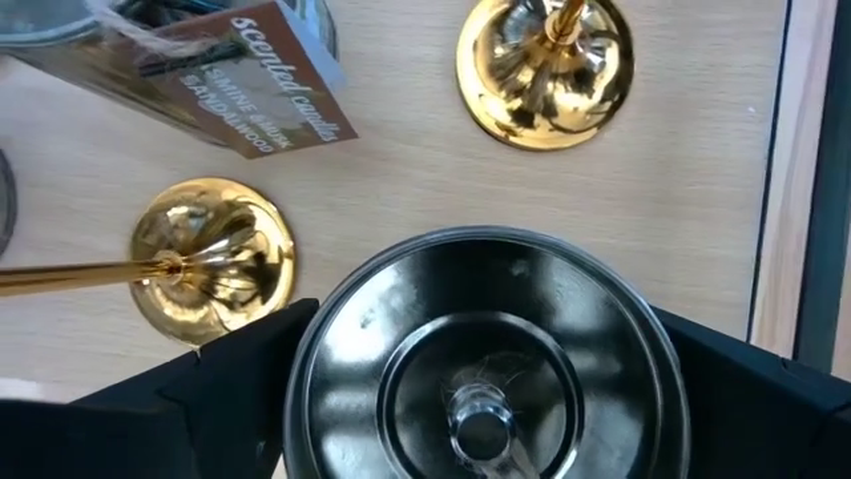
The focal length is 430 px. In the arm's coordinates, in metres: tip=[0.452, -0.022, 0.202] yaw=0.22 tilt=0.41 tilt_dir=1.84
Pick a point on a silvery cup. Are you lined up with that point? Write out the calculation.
Silvery cup: pixel (486, 366)
Where the gripper would land: (469, 319)
Error right in the picture ≈ 0.001 m
Error up in the picture ≈ -0.005 m
Picture right, in the arm's axes = (cos(yaw), sin(yaw)) = (cos(0.22), sin(0.22)) = (0.976, 0.218)
Picture up, in the arm's axes = (-sin(yaw), cos(yaw)) = (-0.218, 0.976)
Move = error right × picture right + error up × picture up = 0.001 × (0.976, 0.218) + (-0.005) × (-0.218, 0.976) = (0.002, -0.005) m
New position = tip + move = (0.452, -0.022) + (0.002, -0.005) = (0.454, -0.027) m
Length of the move = √(0.002² + (-0.005)²) = 0.005 m
Lined up (within 0.02 m)? 0.005 < 0.02, so yes
